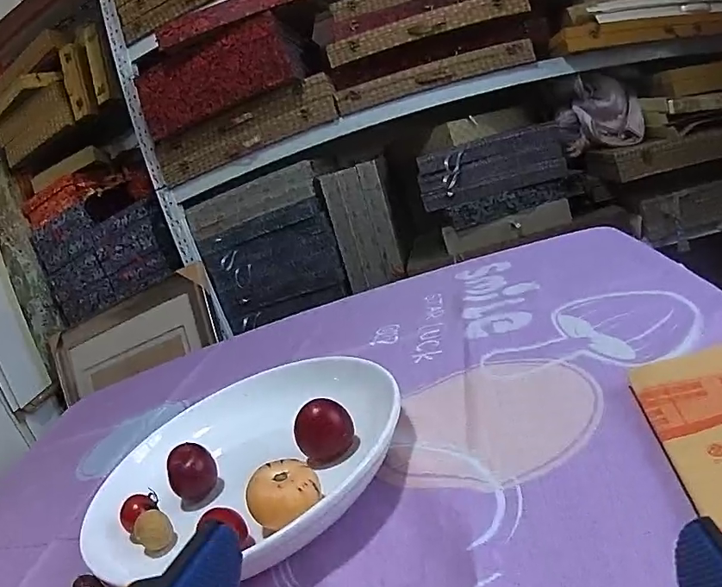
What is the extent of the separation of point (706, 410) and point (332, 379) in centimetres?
28.2

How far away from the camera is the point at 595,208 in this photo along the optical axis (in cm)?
136.9

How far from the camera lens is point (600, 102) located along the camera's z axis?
1.323 meters

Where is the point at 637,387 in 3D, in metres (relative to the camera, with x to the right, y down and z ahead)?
(0.169, 0.055, 0.291)

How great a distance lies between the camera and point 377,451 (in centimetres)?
28.2

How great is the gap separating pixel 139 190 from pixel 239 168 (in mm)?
473

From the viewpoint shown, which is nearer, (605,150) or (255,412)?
(255,412)

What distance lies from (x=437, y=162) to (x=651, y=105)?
0.609 m

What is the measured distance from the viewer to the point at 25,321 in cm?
155.5

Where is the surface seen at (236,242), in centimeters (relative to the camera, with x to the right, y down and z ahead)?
(-36.3, -15.3, 151.2)

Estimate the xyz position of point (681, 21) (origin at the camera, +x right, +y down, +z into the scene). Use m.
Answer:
(0.790, -0.770, 1.086)

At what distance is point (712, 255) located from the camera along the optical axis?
1.230 metres

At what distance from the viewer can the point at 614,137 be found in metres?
1.343

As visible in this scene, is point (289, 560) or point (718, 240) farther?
point (718, 240)

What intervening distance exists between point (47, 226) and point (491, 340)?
1728mm

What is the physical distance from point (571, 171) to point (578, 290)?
0.988m

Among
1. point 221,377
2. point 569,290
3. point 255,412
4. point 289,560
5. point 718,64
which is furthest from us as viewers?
point 718,64

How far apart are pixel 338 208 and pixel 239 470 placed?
45.02 inches

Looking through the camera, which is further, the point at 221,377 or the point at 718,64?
the point at 718,64

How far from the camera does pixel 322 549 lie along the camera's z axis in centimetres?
27.2

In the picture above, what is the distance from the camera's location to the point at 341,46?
1.289 metres

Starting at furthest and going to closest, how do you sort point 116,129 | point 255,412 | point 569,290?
point 116,129 → point 569,290 → point 255,412

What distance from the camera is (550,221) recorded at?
4.419 ft
